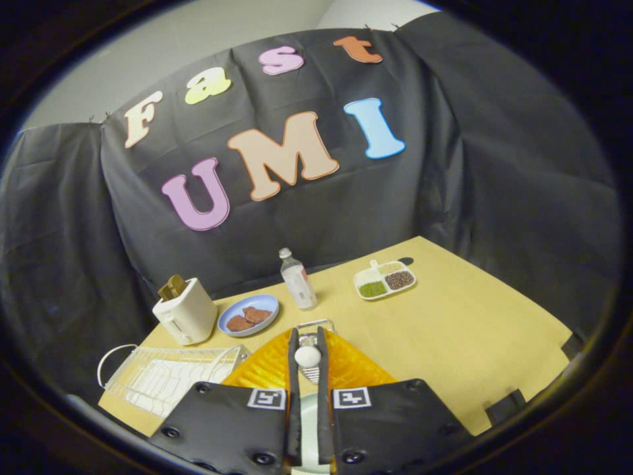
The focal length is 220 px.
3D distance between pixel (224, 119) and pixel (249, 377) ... 39 inches
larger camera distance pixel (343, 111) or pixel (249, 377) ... pixel (343, 111)
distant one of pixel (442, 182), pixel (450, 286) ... pixel (442, 182)
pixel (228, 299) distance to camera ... 30 inches
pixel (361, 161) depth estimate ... 31 inches
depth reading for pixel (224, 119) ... 29 inches
